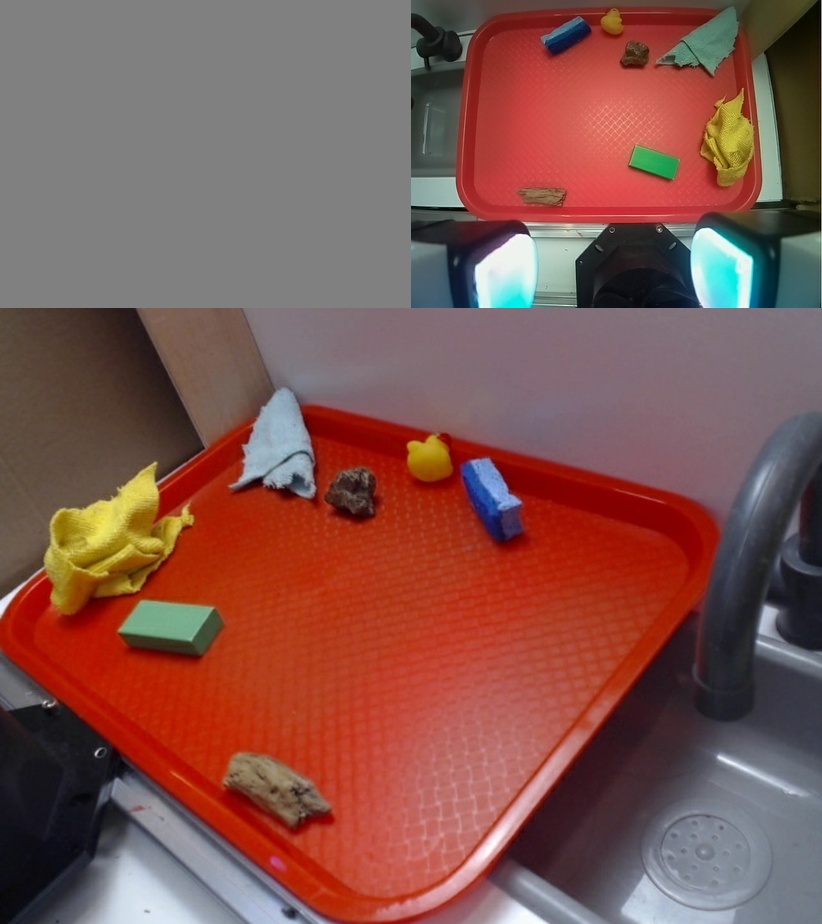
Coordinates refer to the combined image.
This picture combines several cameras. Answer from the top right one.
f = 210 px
| measured depth of the red tray @ (603, 208) | 28.8 cm |
| measured depth of the blue cloth @ (701, 43) | 28.6 cm |
| measured depth of the brown rock @ (635, 54) | 29.4 cm |
| measured depth of the green block @ (654, 162) | 28.4 cm |
| the brown rock @ (635, 54) width (real) | 3.5 cm |
| distance from the brown rock @ (635, 54) to the green block @ (654, 162) | 15.4 cm |
| true distance the blue cloth @ (701, 43) to the red tray @ (603, 208) | 26.7 cm |
